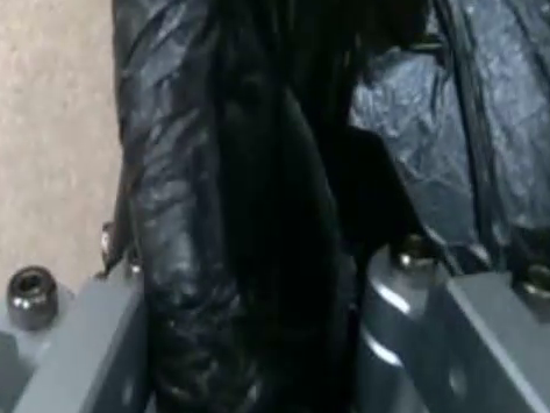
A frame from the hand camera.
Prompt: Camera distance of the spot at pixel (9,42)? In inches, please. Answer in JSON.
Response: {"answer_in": 10.8}

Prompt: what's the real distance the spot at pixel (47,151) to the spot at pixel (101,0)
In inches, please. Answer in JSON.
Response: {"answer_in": 2.8}

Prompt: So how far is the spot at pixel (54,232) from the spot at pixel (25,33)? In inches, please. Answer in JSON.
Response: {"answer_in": 3.3}

